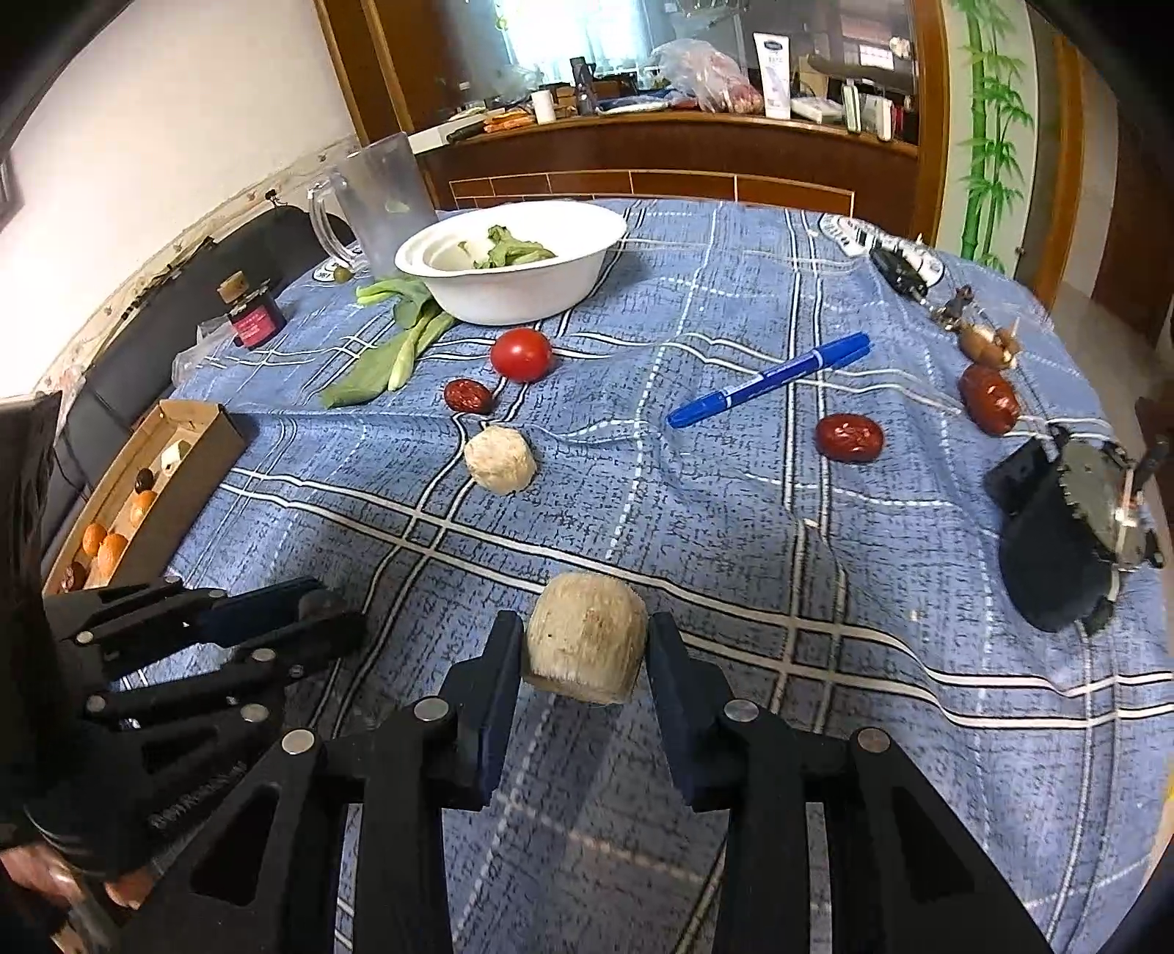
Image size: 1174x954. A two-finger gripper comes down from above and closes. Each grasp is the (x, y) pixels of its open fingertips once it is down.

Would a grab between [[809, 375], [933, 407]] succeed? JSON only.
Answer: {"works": false, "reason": "misses"}

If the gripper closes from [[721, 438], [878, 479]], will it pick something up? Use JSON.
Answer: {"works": false, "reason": "slips"}

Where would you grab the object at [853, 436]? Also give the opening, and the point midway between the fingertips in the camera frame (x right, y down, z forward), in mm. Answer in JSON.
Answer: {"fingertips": [[775, 425], [919, 464]], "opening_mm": 69, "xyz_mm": [115, -26, 166]}

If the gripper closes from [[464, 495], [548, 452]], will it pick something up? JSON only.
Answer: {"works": true}

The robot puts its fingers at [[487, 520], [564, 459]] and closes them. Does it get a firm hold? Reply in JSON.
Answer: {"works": false, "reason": "slips"}

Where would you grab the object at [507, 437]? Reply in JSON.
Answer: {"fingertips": [[451, 489], [552, 441]]}

